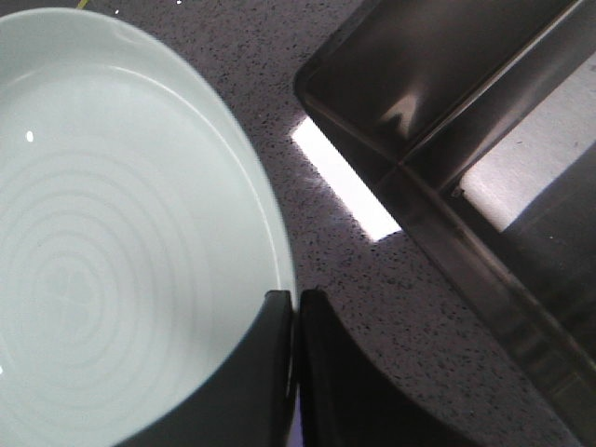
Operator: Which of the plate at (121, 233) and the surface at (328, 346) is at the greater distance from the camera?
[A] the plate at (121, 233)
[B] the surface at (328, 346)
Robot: A
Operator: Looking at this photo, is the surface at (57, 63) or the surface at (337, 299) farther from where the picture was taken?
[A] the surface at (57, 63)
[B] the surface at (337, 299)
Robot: B
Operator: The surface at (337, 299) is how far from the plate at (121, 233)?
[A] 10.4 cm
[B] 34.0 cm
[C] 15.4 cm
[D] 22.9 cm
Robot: C
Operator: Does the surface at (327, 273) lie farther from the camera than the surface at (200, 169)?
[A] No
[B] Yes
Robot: B
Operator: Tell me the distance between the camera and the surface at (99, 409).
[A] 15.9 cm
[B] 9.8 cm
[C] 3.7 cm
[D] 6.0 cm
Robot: A
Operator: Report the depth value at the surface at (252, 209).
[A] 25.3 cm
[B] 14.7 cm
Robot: B
